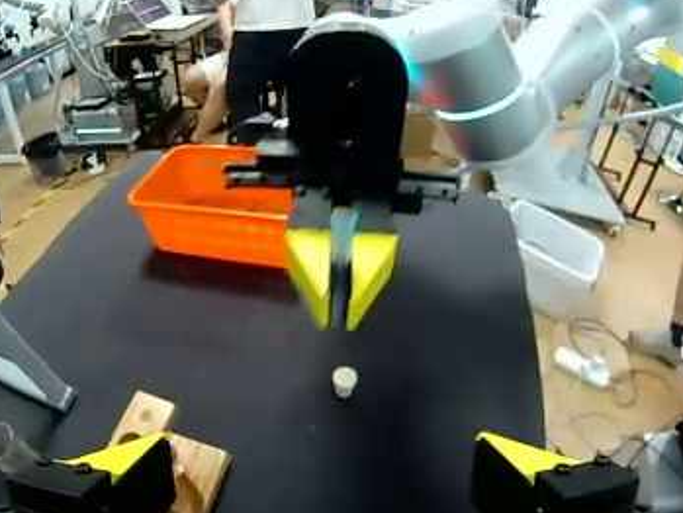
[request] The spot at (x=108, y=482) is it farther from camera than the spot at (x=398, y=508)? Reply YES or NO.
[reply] NO
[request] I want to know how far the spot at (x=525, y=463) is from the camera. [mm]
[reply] 78 mm
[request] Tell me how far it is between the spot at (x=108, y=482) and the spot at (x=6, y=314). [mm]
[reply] 533 mm
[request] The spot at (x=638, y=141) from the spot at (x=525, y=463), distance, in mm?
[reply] 4533 mm
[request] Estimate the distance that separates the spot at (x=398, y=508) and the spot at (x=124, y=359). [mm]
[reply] 316 mm
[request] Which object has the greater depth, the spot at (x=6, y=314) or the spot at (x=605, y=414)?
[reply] The spot at (x=605, y=414)
